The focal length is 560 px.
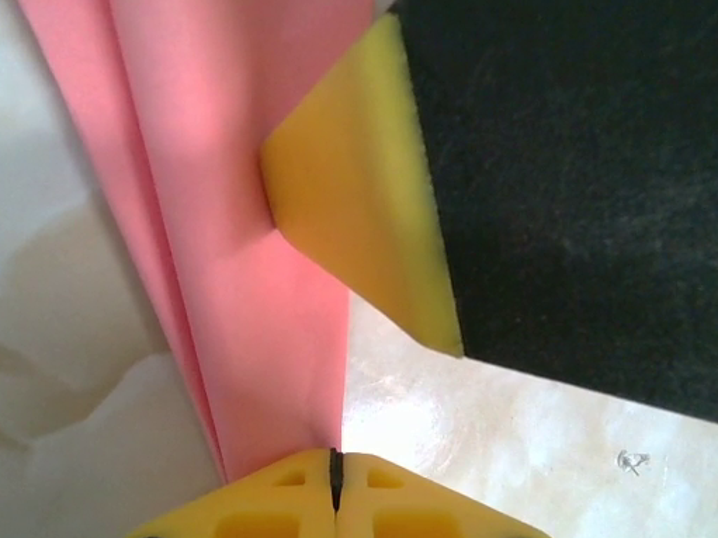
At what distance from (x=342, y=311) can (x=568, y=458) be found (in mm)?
69

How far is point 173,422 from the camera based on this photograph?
8.3 cm

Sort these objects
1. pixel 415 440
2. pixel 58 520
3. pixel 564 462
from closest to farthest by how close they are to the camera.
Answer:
pixel 58 520, pixel 415 440, pixel 564 462

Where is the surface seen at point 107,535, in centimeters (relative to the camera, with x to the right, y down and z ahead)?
(-3.7, 3.9, 7.8)

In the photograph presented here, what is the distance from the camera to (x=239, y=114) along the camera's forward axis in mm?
83

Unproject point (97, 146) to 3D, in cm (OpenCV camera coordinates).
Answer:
(-3.7, -1.7, 7.6)

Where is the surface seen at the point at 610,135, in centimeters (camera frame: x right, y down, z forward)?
(2.1, -1.1, 4.7)

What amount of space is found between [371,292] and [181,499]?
0.152ft

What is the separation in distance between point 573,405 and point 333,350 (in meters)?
0.064

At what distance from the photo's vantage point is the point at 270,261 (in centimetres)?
8.7

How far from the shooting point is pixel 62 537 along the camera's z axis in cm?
7.5

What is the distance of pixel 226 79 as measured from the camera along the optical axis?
8.1 cm

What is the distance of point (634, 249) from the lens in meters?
0.050

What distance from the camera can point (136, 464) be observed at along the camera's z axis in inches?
3.15

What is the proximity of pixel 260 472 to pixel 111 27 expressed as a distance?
0.220 ft

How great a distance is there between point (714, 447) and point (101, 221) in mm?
166

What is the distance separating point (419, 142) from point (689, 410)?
0.120 ft

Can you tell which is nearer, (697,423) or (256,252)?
(256,252)

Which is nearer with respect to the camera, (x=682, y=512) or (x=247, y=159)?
(x=247, y=159)

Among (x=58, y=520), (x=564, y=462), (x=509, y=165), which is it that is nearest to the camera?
(x=509, y=165)

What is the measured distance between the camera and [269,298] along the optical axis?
87 millimetres

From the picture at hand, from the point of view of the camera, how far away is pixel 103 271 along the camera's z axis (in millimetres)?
78

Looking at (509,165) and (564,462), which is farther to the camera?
(564,462)
